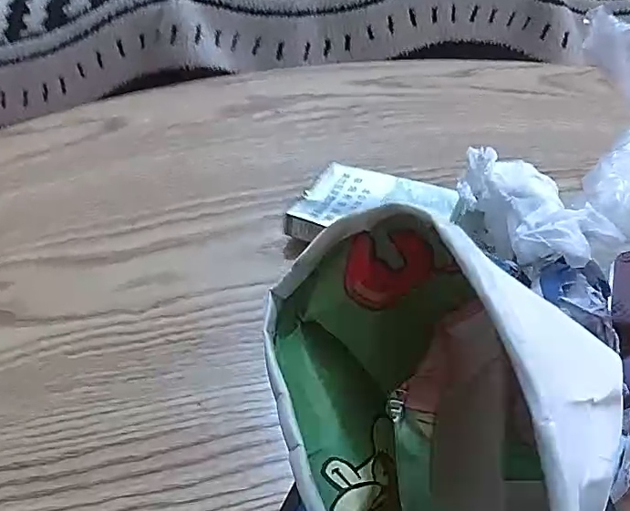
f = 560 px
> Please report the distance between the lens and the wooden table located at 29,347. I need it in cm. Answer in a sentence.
The camera sees the wooden table located at 29,347 at a depth of 22.9 cm.
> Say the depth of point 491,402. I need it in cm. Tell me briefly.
The camera is separated from point 491,402 by 9.4 cm.
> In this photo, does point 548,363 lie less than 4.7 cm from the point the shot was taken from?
No.
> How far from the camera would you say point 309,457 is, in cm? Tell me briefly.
Point 309,457 has a depth from the camera of 9.7 cm.
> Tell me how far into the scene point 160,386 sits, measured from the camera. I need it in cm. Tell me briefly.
The range from the camera to point 160,386 is 20.9 cm.
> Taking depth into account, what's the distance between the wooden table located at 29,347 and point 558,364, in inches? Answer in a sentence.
The segment joining the wooden table located at 29,347 and point 558,364 has a length of 8.9 in.
